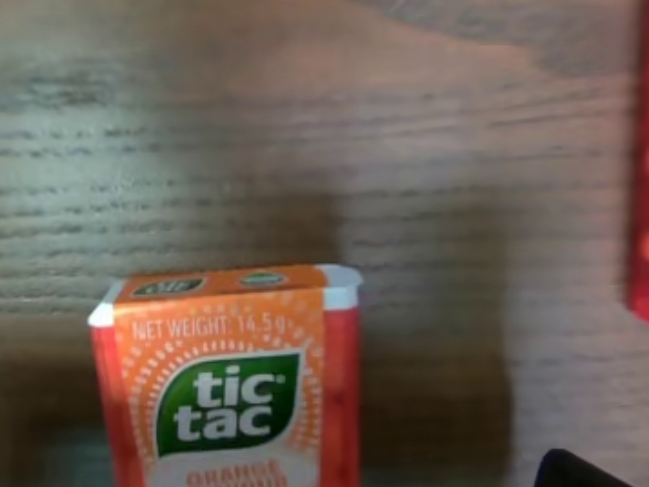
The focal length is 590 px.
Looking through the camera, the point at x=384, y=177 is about 94 mm away.
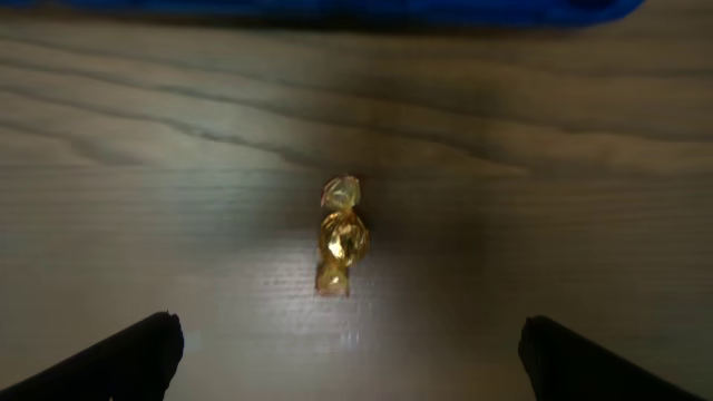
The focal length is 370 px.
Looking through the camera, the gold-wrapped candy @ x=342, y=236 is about 158 mm away.
